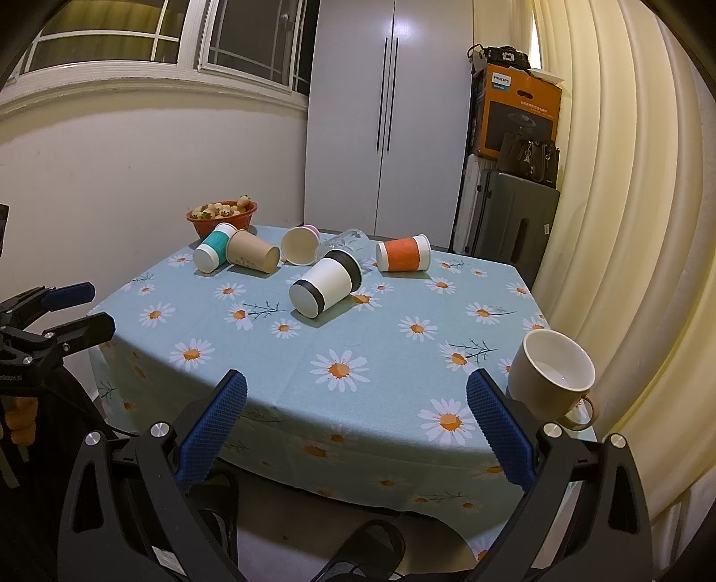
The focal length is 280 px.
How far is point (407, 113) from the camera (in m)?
1.345
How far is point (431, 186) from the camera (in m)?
1.540
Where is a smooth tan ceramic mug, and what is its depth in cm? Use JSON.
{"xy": [565, 374], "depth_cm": 24.6}
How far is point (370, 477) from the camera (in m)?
0.276
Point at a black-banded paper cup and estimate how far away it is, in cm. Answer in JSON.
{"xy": [334, 277], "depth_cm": 37.2}
